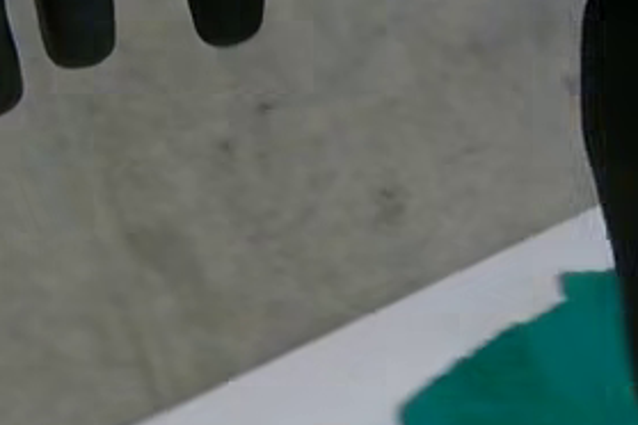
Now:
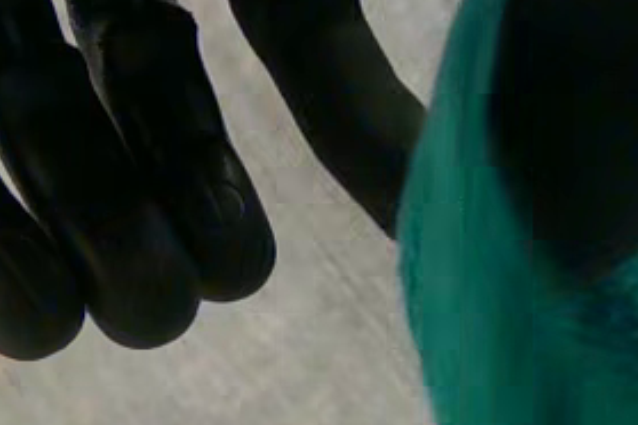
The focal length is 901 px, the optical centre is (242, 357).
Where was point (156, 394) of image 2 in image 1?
out of view
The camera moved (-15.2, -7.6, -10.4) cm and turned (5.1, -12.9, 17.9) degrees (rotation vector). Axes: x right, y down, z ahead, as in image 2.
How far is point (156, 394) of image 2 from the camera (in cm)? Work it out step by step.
Same point in image 1: out of view, so can't triangulate
Depth by eye ~ 64.4 cm
